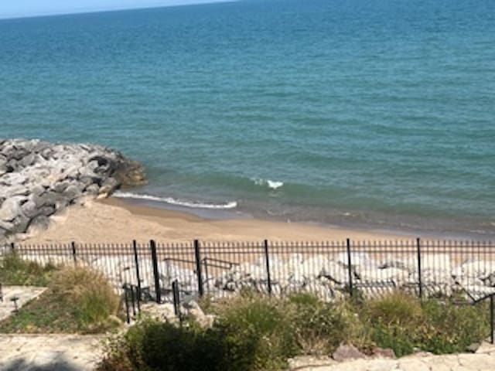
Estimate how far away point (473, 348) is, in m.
13.047
